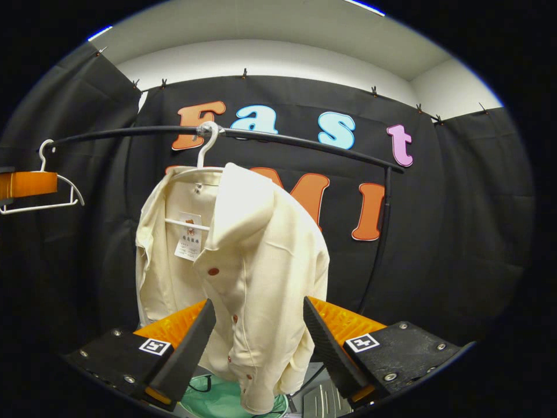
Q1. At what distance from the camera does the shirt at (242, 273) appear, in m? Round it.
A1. 0.24 m

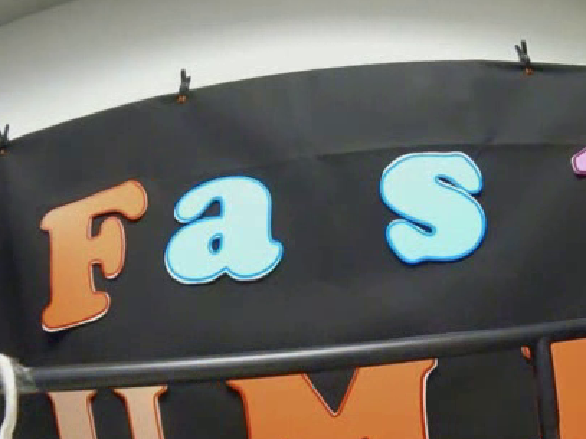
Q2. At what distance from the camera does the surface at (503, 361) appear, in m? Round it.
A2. 0.70 m

